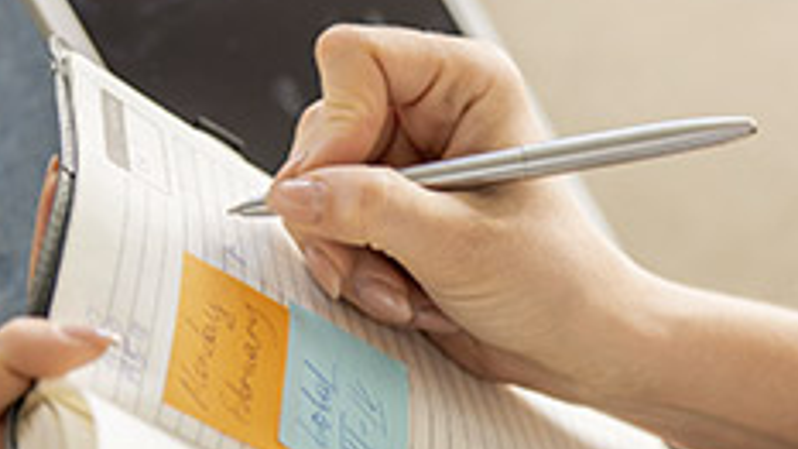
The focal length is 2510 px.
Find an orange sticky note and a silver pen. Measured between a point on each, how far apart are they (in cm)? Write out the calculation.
Orange sticky note: pixel (227, 358), depth: about 61.6 cm
Silver pen: pixel (559, 159), depth: about 67.0 cm
Gap across the image: about 9.5 cm
Depth gap = 67.0 - 61.6 = 5.4 cm
Straight-line distance = sqrt(gap across the image^2 + depth gap^2) = sqrt(9.5^2 + 5.4^2) = 10.9 cm
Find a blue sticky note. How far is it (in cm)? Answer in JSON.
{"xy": [344, 406], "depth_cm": 63.9}
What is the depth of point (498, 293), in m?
0.685
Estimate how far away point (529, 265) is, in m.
0.687
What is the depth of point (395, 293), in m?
0.681
